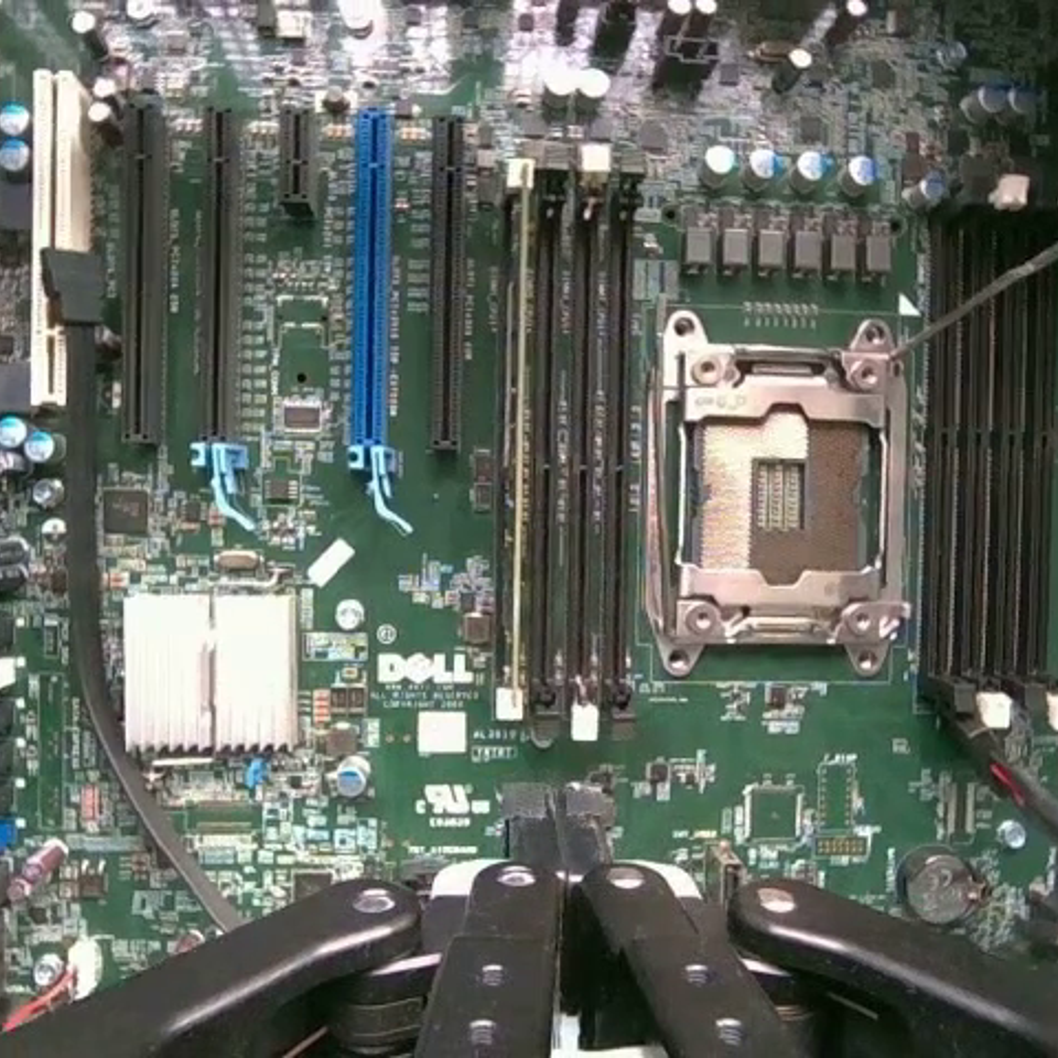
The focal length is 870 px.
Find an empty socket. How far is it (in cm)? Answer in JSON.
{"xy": [781, 490], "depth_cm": 24.5}
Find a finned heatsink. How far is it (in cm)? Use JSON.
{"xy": [210, 668], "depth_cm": 23.1}
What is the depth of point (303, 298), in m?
0.237
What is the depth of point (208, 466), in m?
0.224
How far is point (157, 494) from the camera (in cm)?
23.6
